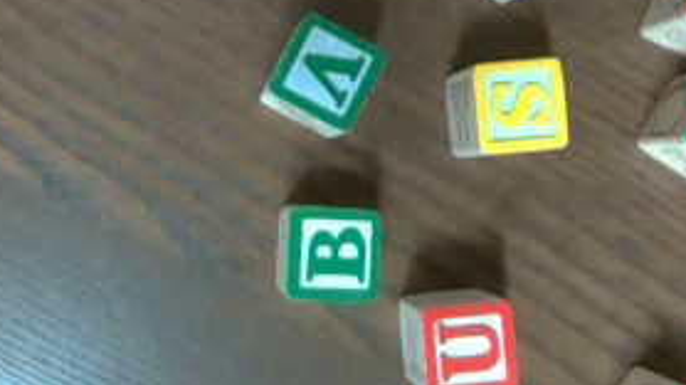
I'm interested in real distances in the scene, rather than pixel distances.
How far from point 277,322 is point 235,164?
5.9cm

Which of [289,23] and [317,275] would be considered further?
[289,23]

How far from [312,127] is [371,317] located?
0.073 m

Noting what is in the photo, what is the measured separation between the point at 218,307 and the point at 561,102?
13.6cm

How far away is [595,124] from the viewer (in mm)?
314

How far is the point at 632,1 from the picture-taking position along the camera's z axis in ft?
1.037

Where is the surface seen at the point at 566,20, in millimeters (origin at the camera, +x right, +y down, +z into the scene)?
(80, -63, 311)

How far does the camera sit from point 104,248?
279 millimetres

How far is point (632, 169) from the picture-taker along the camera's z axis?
0.316m

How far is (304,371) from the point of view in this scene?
294 millimetres

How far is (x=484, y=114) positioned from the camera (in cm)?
27.4

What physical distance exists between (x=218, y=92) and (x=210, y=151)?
0.022 m

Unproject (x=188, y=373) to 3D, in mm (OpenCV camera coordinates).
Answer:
(-56, 65, 285)

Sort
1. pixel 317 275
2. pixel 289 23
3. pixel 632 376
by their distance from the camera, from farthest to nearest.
pixel 632 376 > pixel 289 23 > pixel 317 275

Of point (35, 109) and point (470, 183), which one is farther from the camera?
point (470, 183)

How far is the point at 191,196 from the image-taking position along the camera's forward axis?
0.936 feet

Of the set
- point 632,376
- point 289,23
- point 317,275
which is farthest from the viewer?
point 632,376

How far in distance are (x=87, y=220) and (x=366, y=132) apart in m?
0.106

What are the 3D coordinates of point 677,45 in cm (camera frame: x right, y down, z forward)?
(11.8, -5.3, 31.2)

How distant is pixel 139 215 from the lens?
282 millimetres

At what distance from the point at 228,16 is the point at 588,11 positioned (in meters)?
0.133

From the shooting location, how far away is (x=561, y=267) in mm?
311
